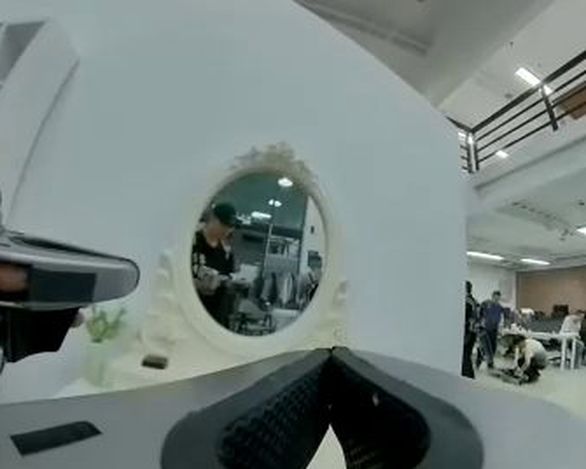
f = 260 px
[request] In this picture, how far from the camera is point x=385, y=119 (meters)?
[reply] ~1.057 meters
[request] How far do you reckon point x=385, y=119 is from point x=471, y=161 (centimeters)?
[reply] ~287.4 centimeters
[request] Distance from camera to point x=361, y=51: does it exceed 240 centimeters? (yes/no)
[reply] no
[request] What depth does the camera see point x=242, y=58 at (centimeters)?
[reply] ~95.4 centimeters
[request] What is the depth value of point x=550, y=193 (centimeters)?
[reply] ~223.9 centimeters
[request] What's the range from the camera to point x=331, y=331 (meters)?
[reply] ~0.833 meters
